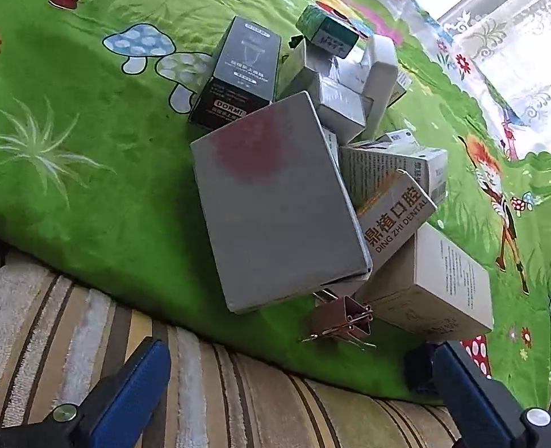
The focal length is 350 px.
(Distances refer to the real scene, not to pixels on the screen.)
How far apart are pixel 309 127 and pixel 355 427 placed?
14.9 centimetres

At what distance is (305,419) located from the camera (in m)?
0.143

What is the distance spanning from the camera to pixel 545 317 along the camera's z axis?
376 mm

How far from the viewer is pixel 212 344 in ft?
0.537

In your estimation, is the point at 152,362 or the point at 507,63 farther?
the point at 507,63

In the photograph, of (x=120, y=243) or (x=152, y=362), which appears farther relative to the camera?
(x=120, y=243)

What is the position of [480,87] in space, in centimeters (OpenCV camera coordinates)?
(40.4, -28.1, 57.7)

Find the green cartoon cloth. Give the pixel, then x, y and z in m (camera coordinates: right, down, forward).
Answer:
(40, 145), at (-0.124, -0.042, 0.151)

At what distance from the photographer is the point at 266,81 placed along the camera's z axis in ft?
0.647

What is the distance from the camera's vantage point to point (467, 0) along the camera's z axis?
543 millimetres

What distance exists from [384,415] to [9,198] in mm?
233

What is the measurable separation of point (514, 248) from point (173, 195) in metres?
0.464

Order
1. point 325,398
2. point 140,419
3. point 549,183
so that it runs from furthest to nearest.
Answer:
point 549,183, point 325,398, point 140,419

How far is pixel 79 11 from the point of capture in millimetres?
197

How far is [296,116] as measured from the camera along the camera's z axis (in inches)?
6.15

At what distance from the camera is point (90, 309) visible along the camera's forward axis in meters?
0.131

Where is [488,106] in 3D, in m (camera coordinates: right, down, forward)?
(0.415, -0.240, 0.574)

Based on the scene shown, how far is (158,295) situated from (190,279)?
0.019 m

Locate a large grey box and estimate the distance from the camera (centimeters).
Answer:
[275, 202], 15.2 centimeters
